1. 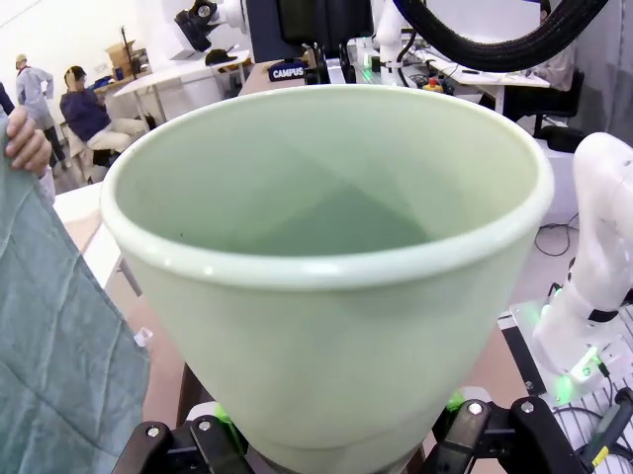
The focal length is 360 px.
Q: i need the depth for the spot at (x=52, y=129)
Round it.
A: Roughly 3.7 metres.
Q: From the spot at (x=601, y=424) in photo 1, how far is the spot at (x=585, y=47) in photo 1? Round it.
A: Roughly 3.6 metres.
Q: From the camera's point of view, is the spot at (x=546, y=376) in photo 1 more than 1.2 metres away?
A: No.
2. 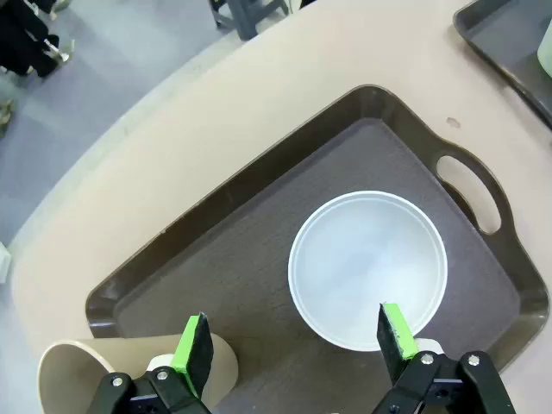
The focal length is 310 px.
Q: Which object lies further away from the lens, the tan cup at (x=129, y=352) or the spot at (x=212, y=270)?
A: The spot at (x=212, y=270).
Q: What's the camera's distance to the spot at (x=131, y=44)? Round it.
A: Roughly 1.7 metres.
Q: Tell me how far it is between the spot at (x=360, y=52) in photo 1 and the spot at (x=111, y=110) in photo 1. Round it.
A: Roughly 2.6 metres.
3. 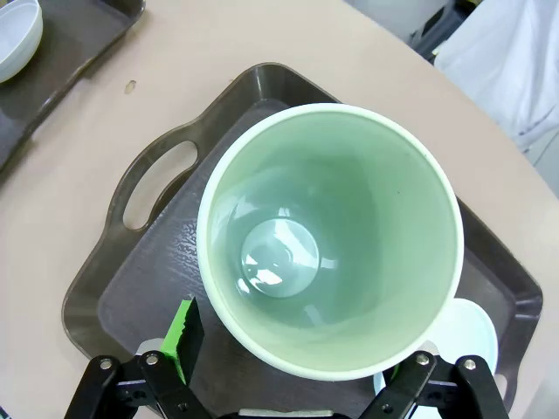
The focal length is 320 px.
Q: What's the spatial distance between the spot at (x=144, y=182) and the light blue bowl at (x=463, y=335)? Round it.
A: Roughly 0.3 metres.
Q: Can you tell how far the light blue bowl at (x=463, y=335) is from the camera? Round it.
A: Roughly 0.2 metres.
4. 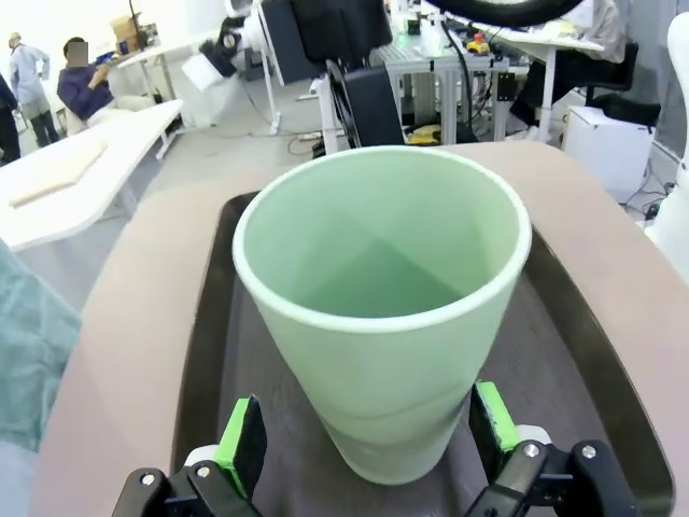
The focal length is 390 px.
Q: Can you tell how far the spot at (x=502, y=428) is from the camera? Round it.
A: Roughly 0.1 metres.
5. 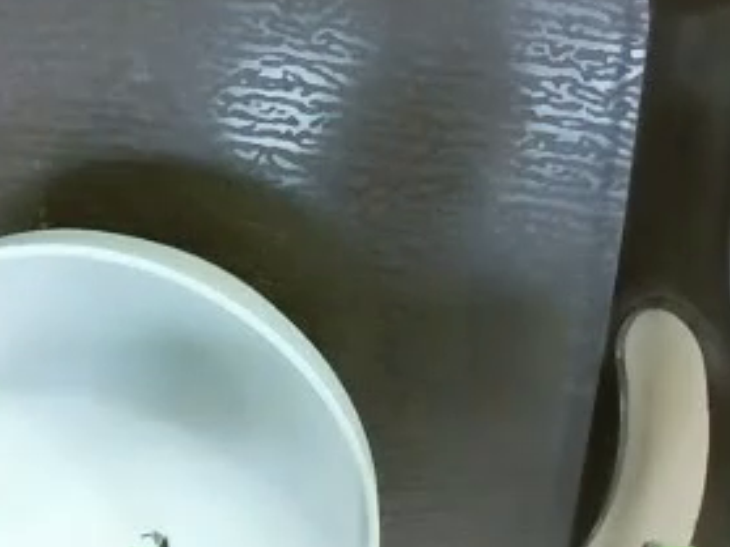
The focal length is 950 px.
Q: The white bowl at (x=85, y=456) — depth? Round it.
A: Roughly 0.2 metres.
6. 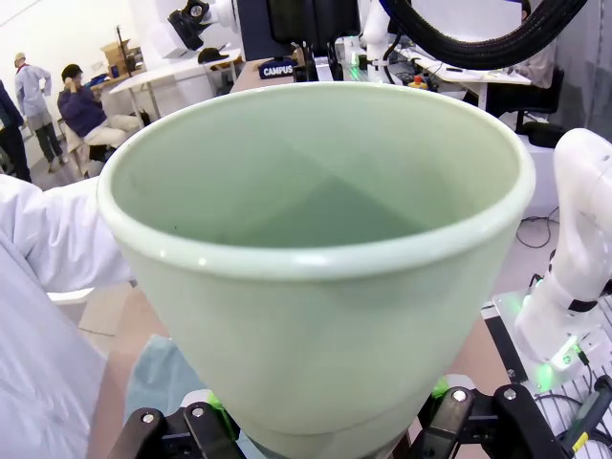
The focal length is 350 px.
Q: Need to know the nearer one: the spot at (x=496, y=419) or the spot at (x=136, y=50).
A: The spot at (x=496, y=419).
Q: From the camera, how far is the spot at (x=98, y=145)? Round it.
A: Roughly 2.7 metres.
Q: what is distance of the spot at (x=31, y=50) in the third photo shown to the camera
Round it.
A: Roughly 0.2 metres.
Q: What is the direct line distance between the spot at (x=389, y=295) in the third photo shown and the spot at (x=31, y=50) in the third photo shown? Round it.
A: Roughly 0.4 metres.
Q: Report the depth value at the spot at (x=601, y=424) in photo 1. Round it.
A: Roughly 0.4 metres.
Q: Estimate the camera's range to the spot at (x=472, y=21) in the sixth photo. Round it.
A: Roughly 1.5 metres.
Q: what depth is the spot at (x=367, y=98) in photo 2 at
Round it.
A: Roughly 0.3 metres.
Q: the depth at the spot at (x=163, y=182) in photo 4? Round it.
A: Roughly 2.5 metres.
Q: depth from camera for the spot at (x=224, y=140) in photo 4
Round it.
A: Roughly 2.9 metres.
